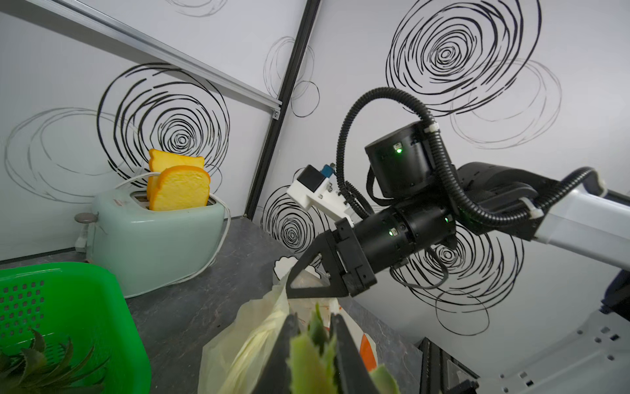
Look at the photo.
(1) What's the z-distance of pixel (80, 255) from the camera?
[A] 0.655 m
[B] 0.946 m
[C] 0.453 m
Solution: C
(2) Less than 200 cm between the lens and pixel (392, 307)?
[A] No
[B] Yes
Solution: B
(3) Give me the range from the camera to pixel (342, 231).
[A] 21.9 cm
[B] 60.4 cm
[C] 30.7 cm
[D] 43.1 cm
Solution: A
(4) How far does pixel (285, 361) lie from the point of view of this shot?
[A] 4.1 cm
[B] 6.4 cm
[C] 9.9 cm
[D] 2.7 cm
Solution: B
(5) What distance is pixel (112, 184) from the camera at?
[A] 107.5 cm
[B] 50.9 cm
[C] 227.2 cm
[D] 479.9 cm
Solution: B
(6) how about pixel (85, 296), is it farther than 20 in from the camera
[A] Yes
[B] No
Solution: B
